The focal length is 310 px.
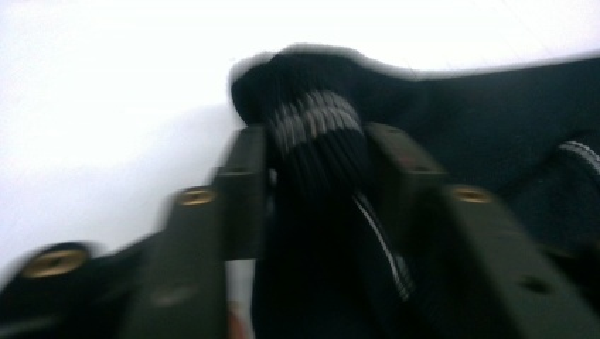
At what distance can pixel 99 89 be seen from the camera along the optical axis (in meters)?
0.16

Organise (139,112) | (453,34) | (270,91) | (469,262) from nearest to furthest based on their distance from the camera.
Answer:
(469,262) → (270,91) → (139,112) → (453,34)

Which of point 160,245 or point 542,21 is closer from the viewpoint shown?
point 160,245

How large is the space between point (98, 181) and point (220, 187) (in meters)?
0.09

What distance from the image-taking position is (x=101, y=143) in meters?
0.14

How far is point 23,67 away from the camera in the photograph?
160mm

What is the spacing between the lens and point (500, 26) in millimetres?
243

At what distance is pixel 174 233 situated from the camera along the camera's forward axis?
0.211 feet

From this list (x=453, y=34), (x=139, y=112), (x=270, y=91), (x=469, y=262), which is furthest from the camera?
(x=453, y=34)

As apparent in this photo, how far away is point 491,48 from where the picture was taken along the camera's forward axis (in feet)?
0.74

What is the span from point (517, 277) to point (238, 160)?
70mm

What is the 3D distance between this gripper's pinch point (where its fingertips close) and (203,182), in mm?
62

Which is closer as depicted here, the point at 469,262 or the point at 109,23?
the point at 469,262

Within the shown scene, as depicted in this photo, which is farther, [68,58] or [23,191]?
[68,58]

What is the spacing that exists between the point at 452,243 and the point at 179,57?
17.3 cm

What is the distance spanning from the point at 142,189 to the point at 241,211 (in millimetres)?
78

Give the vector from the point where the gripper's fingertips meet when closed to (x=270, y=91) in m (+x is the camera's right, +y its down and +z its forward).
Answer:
(-0.016, -0.027, 0.014)

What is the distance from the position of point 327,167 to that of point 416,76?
130mm

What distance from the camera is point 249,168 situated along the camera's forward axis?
0.276ft

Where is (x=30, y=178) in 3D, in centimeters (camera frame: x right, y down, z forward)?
(-11.7, 0.4, 13.2)

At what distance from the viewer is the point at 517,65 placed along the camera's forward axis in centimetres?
22.1

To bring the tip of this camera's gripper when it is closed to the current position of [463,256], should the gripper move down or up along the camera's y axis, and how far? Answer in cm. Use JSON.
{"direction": "down", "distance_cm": 2.3}

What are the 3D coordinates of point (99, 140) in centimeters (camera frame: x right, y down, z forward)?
(-9.6, -1.4, 14.6)

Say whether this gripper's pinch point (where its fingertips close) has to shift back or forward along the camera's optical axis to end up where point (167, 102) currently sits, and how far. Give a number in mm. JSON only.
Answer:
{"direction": "forward", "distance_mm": 54}

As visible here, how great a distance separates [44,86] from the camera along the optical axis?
156mm

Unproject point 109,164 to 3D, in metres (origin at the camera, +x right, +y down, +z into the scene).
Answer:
(-0.087, -0.002, 0.140)

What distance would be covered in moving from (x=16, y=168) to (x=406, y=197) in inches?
6.38
